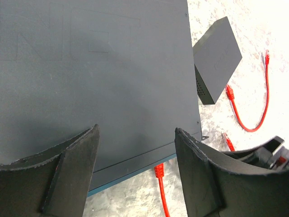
Ignoring sideways offset, the small black box @ 216,59 is ahead of the fingertips along the approach axis by 20.3 cm.
Distance from the fingertips to the red plug @ 158,171: 11.7 cm.
The left/right displacement of the small black box @ 216,59 relative to the tool tip is 14.0 cm right.
